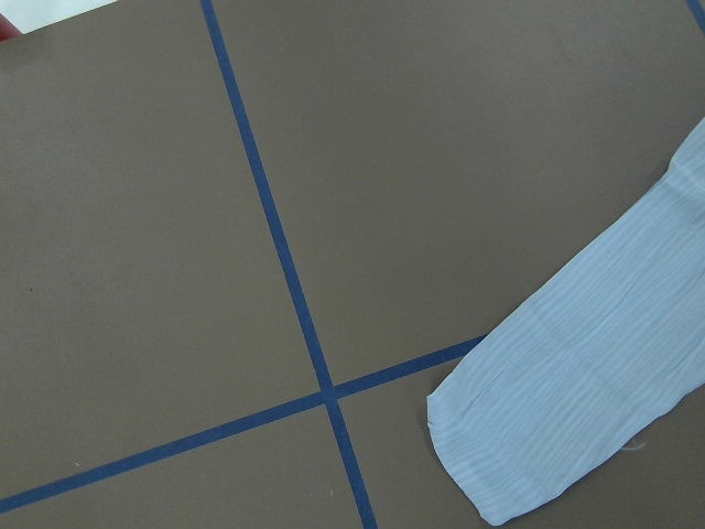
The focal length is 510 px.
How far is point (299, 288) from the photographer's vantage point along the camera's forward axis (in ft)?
1.340

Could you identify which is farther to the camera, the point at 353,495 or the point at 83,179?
the point at 83,179

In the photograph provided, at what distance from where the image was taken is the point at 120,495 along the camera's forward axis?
38.7cm

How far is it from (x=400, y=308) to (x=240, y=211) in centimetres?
15.3

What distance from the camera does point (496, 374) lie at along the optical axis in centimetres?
38.4

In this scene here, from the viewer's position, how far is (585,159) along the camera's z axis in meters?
0.415

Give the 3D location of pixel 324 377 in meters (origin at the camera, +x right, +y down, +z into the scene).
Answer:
(-0.022, 0.085, 0.395)

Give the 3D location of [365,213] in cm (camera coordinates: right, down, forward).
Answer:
(1.0, -4.4, 41.7)

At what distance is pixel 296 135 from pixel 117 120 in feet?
0.521

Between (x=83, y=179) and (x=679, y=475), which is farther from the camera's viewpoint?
(x=83, y=179)

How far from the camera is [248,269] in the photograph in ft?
1.357

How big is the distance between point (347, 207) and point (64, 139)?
256 millimetres

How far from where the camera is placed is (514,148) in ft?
1.379

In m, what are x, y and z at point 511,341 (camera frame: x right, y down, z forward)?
(0.120, 0.056, 0.389)

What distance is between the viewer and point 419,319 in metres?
0.399

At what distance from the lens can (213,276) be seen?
1.359ft

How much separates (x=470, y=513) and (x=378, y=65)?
0.365 meters

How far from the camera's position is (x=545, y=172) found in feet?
1.362

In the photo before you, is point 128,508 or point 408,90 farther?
point 408,90

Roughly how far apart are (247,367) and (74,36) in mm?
341

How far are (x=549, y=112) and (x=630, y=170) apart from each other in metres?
0.080
